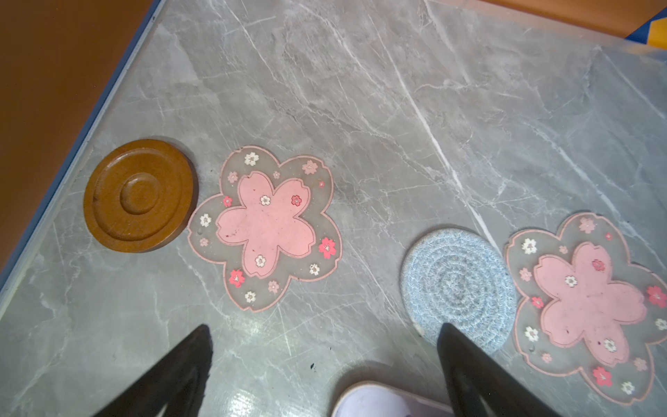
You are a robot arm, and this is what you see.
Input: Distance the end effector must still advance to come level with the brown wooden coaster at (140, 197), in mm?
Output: About 159 millimetres
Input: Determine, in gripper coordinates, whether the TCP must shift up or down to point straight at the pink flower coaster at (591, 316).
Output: Down
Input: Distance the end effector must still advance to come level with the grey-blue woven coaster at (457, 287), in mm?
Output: About 101 millimetres
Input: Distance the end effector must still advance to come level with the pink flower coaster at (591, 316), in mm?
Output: About 86 millimetres
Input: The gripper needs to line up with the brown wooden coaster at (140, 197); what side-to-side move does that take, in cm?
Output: 18.8 centimetres to the left
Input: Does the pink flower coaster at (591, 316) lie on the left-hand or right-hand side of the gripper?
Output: Right
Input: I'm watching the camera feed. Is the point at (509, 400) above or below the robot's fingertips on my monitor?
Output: Below
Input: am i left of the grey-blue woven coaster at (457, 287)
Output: Yes
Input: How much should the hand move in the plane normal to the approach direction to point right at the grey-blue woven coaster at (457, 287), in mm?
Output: 127 millimetres to the right, 76 millimetres down
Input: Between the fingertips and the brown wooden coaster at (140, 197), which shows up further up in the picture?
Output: The brown wooden coaster at (140, 197)
